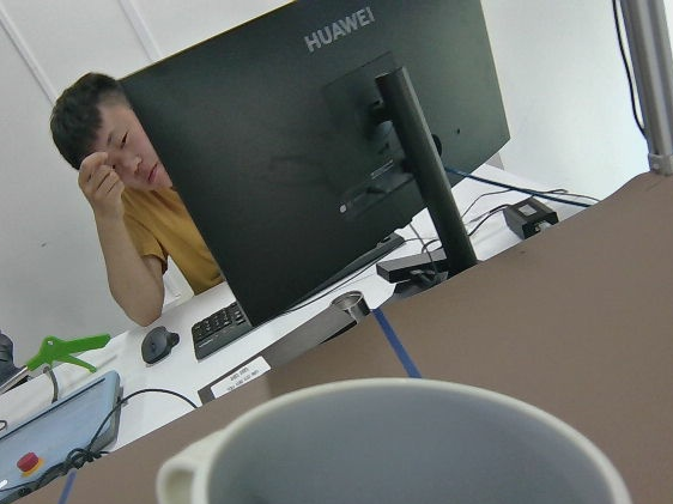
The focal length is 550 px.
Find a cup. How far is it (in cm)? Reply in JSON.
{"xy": [364, 475], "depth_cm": 15.0}
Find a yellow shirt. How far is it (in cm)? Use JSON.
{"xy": [162, 230], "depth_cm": 132.6}
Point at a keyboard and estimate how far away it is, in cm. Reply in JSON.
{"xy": [218, 329], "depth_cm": 103.3}
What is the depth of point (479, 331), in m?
0.545
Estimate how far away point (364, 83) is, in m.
0.703
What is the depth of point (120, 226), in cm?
115.7
